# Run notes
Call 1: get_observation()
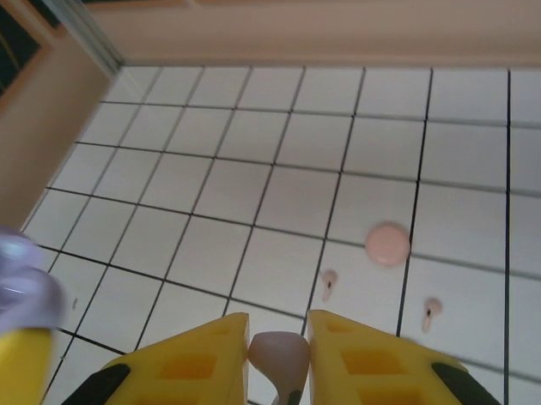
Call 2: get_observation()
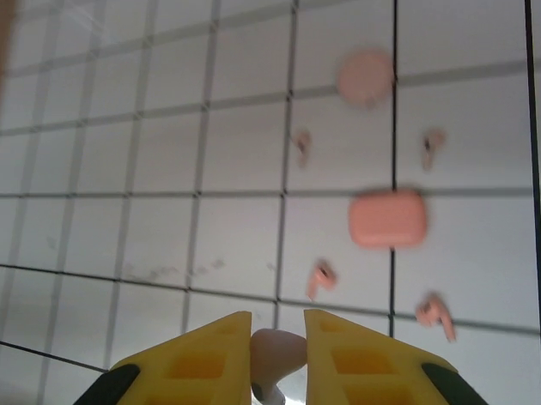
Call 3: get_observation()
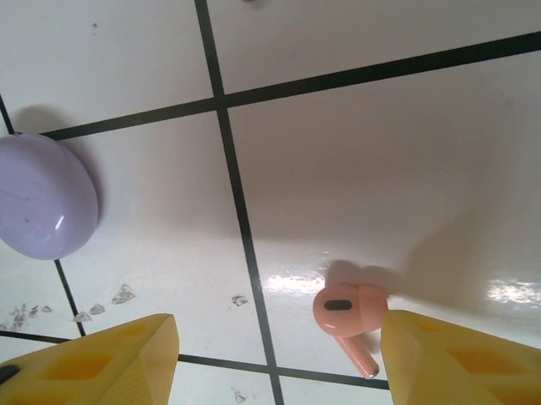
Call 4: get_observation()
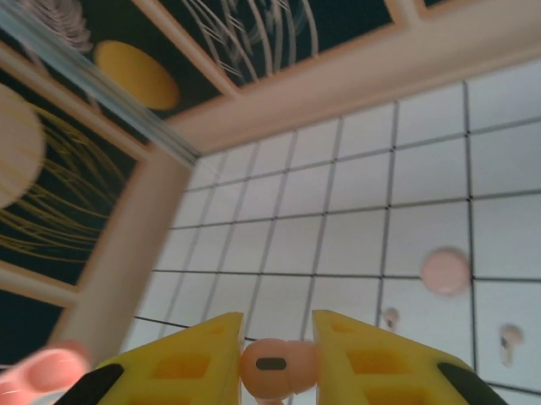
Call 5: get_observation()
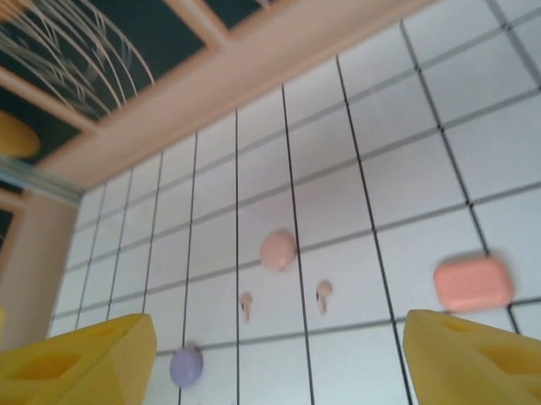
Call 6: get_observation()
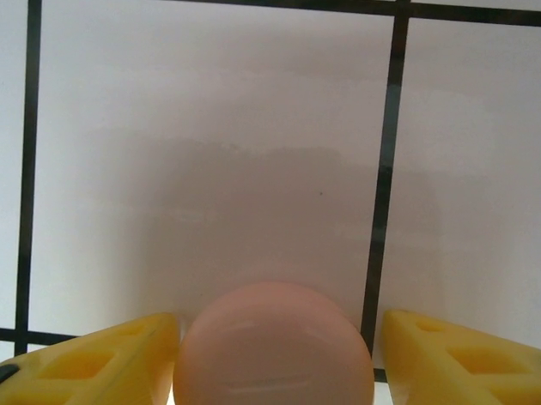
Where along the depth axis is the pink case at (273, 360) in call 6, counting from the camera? 7.5 centimetres.
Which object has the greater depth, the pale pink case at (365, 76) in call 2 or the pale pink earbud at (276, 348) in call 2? The pale pink case.
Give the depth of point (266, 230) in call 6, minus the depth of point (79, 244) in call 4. -59.4 centimetres.
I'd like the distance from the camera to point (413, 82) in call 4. 55.0 centimetres.
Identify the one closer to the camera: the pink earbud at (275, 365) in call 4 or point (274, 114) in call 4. The pink earbud at (275, 365) in call 4.
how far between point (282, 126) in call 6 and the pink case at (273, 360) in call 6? 5.8 centimetres.
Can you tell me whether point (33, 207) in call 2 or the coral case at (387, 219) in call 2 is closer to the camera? The coral case at (387, 219) in call 2.
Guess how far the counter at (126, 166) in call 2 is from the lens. 41.4 centimetres.
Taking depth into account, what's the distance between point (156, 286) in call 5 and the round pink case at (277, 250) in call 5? 25.2 centimetres.
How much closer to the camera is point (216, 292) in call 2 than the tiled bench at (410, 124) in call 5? 7.8 centimetres.
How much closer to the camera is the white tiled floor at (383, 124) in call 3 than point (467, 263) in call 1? 28.4 centimetres.
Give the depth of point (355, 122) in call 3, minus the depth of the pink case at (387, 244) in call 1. -29.6 centimetres.
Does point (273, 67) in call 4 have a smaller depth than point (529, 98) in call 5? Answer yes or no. No.
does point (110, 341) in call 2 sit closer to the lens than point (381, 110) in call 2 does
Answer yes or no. No.
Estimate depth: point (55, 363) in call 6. 6.7 centimetres.
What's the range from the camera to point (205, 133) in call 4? 83.6 centimetres.
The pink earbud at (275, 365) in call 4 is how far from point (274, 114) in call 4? 66.6 centimetres.
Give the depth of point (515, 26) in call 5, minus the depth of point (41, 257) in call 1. 25.5 centimetres.
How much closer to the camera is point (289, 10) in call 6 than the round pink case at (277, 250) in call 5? 34.5 centimetres.
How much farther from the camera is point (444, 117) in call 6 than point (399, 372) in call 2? 3.0 centimetres.
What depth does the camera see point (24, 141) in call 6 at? 9.5 centimetres.
